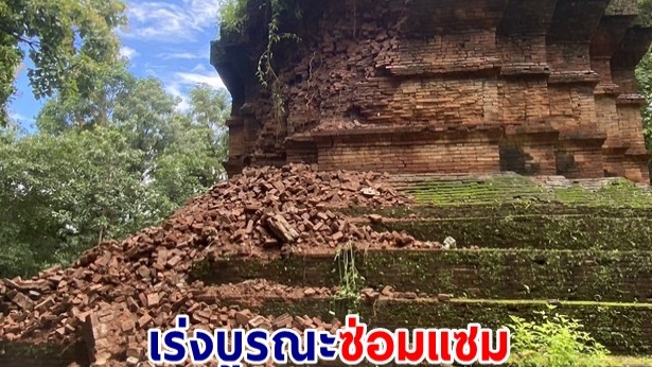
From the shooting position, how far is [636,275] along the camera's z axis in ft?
16.6

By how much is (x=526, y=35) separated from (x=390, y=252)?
4888mm

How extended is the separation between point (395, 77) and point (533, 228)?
3102mm

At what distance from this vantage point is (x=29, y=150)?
16051 millimetres

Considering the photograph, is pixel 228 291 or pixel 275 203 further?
pixel 275 203

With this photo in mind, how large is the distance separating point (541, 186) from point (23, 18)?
722 cm

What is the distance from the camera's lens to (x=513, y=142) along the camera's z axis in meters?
7.76

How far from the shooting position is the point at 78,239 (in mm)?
15696

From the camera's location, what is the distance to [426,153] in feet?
24.5

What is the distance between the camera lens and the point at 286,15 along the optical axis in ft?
29.2

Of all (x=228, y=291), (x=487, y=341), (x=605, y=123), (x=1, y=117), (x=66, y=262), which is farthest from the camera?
(x=66, y=262)

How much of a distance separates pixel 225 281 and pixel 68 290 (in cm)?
197

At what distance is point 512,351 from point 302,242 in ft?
7.86

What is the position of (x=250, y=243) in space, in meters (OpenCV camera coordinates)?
(-0.85, 0.68, 6.02)

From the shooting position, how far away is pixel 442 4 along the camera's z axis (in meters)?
7.63

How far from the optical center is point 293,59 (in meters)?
9.02

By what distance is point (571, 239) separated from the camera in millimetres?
5677

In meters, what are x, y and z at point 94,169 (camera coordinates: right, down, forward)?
(-7.03, -0.43, 16.21)

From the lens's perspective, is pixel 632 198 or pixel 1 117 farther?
pixel 1 117

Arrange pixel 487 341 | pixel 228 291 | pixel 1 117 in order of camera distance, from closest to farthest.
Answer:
pixel 487 341, pixel 228 291, pixel 1 117

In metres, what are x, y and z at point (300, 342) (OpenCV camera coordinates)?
(-0.23, 1.42, 4.71)

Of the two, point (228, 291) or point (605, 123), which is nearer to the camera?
point (228, 291)

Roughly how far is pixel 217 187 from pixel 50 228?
1157 centimetres
